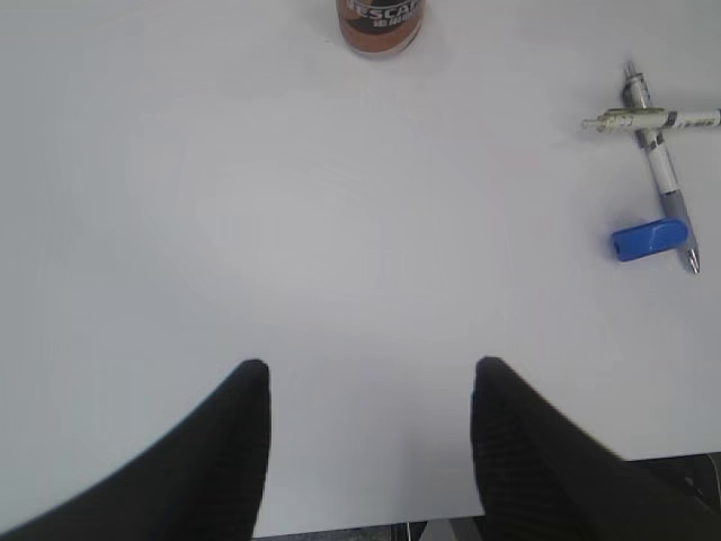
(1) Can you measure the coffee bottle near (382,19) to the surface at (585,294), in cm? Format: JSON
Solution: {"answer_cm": 21.9}
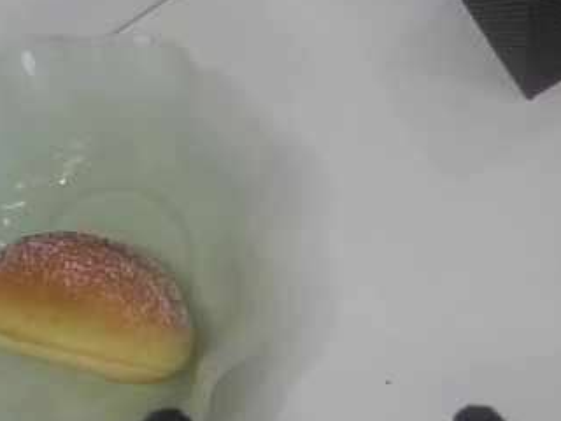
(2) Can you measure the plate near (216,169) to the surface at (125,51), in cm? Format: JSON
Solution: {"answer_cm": 7.0}
